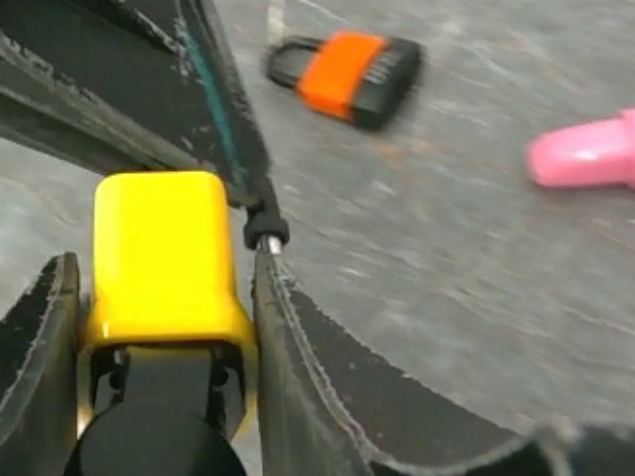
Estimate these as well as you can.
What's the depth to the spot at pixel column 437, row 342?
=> About 32.8 centimeters.
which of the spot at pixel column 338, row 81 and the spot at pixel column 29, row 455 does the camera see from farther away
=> The spot at pixel column 338, row 81.
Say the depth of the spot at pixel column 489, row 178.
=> About 36.6 centimeters.
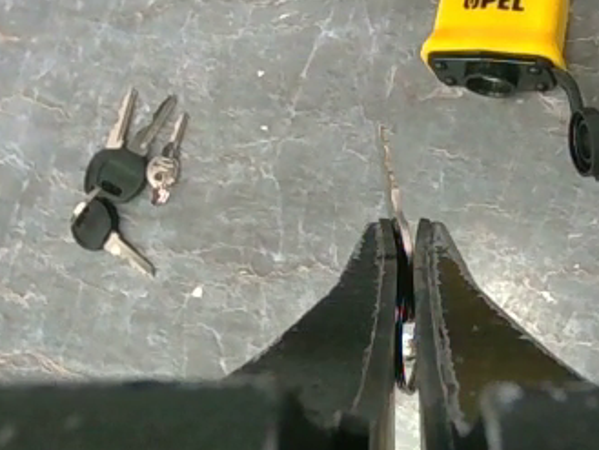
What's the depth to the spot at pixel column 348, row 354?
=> About 8.7 centimeters.
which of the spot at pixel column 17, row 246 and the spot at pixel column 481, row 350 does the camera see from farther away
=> The spot at pixel column 17, row 246.
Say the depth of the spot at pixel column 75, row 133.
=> About 40.3 centimeters.
